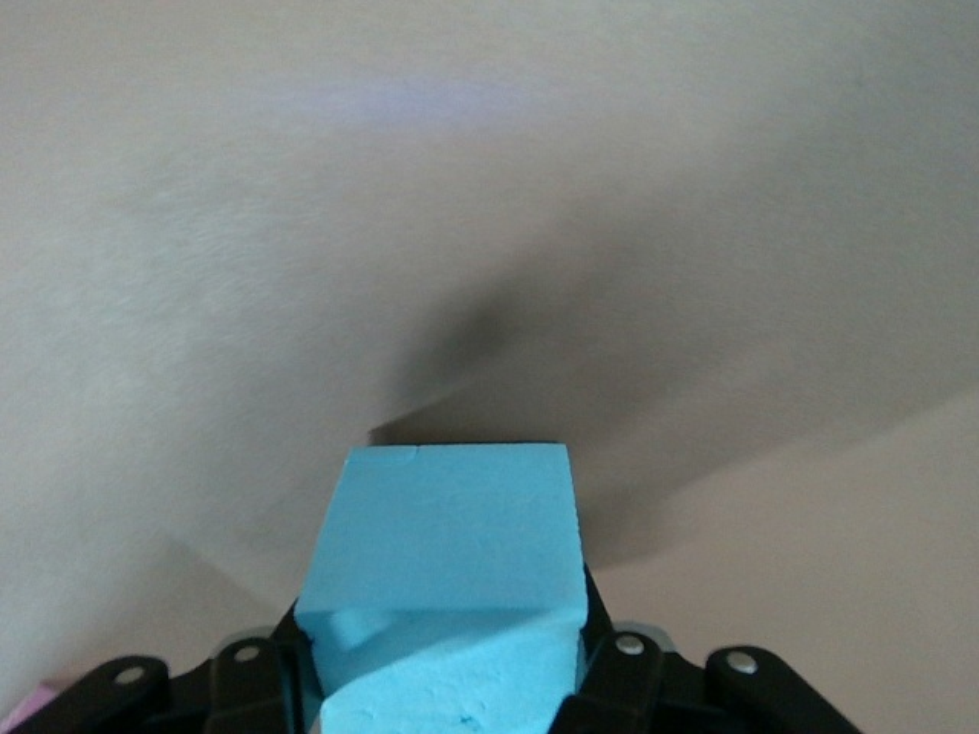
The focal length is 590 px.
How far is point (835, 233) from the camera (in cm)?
14.4
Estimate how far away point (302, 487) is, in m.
0.187
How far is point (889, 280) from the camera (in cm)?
14.9
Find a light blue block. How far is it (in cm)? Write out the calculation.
Pixel: (444, 604)
Edge pixels: (305, 588), (585, 588)
Span in the image = 585 - 305 = 280 px
Actual span ≈ 5.9 cm
Distance from the camera = focal length * actual span / span in the image = 590 * 5.9 / 280 = 12.4 cm
